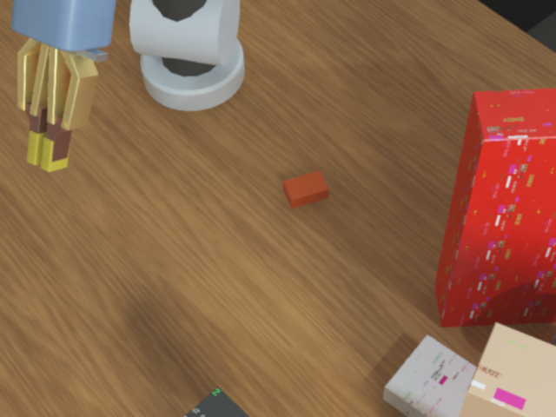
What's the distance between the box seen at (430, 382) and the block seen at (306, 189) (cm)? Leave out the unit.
26
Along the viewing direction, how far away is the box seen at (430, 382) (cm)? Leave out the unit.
87
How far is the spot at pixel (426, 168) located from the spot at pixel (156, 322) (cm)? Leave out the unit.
35
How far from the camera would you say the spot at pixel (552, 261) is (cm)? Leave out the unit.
84
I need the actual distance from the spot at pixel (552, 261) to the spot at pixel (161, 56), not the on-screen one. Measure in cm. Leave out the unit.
51
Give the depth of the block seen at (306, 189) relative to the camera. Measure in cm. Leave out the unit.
102
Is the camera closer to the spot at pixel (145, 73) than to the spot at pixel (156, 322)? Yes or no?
No.
